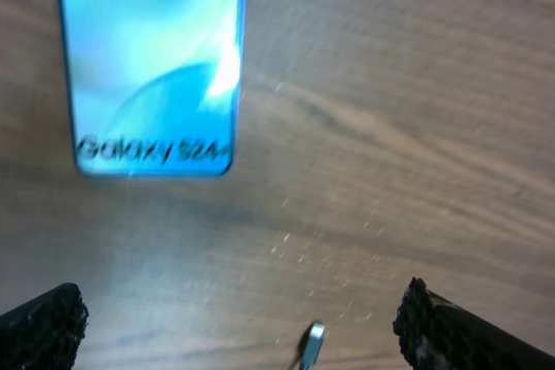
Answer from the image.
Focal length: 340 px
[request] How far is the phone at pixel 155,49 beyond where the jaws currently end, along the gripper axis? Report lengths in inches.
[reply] 3.4 in.
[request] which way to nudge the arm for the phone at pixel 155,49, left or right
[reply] Left.
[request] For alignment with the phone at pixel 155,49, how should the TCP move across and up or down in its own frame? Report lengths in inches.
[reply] Left 1.6 in, up 2.4 in.
